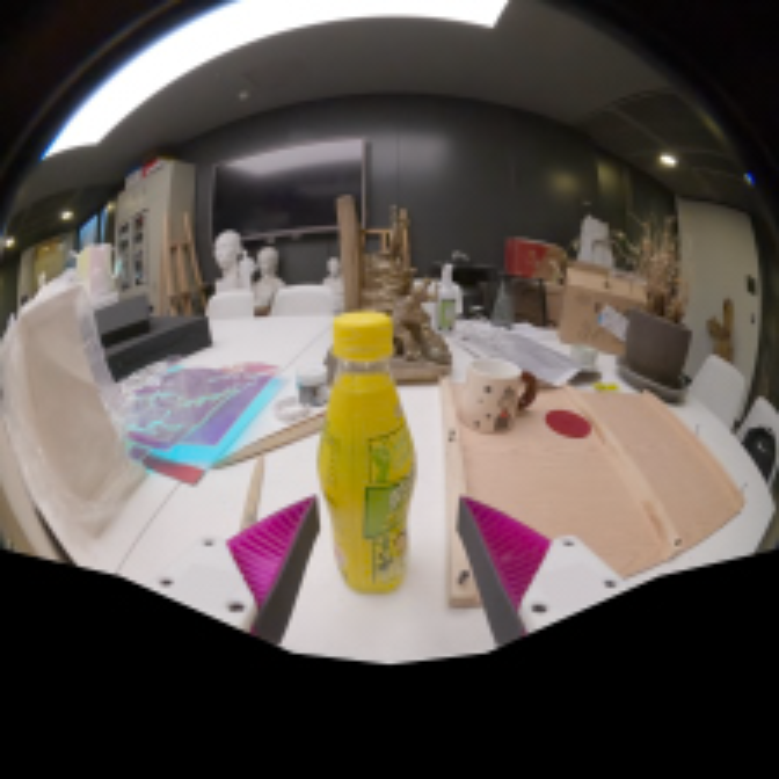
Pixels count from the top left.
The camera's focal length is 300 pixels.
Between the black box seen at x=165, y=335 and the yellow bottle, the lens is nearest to the yellow bottle.
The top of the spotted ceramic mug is 9.2 centimetres above the table.
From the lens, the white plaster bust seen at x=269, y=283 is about 232.5 centimetres away.
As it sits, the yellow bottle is 22.2 centimetres tall.
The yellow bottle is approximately 5.1 centimetres in width.
